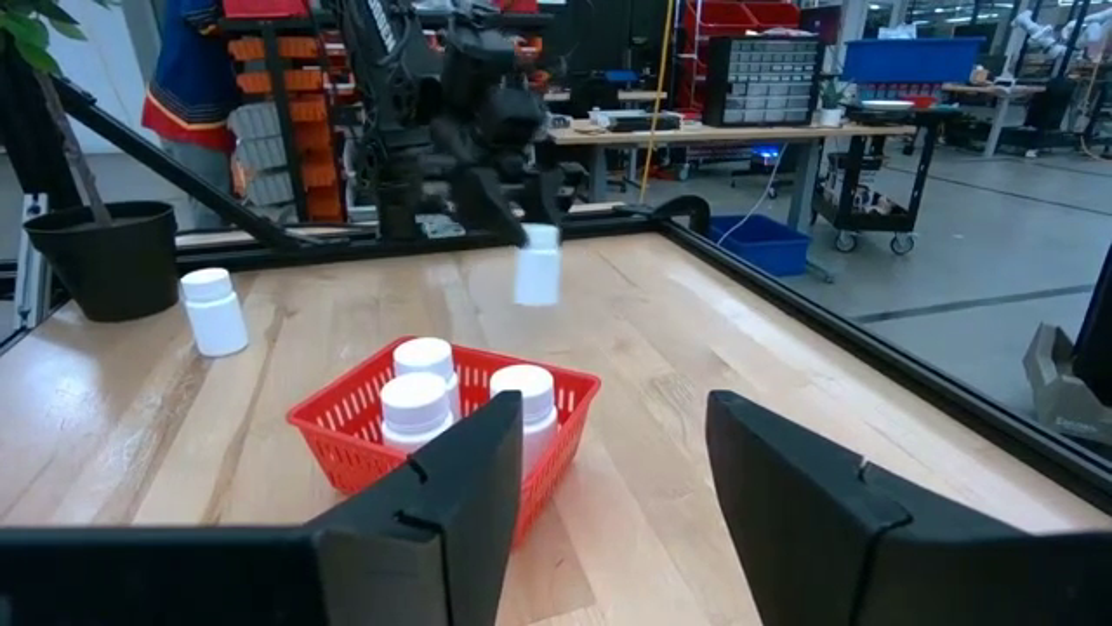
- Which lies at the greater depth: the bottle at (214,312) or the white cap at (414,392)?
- Between the white cap at (414,392) and the bottle at (214,312), the one that lies farther from the camera is the bottle.
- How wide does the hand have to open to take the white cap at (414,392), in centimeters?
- For the white cap at (414,392), the width is 3.3 centimeters.
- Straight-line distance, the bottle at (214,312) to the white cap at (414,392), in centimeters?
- The estimated distance from the white cap at (414,392) to the bottle at (214,312) is 26.8 centimeters.
